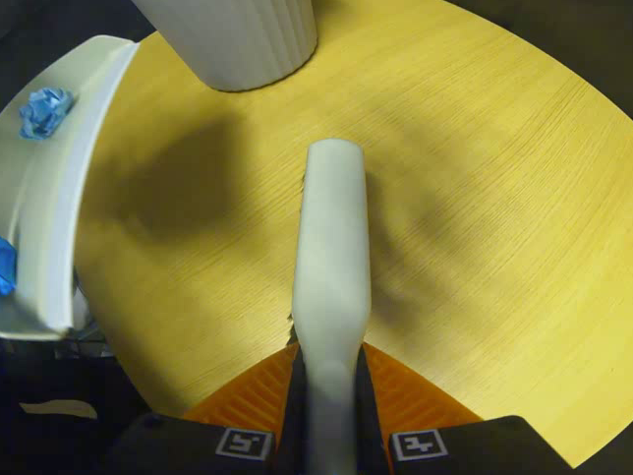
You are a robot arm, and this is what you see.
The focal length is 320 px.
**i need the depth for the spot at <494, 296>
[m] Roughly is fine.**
About 0.18 meters.

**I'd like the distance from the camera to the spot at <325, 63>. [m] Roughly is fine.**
About 0.24 meters.

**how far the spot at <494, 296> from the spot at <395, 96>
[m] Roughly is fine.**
About 0.18 meters.

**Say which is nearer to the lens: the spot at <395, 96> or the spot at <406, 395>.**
The spot at <406, 395>.

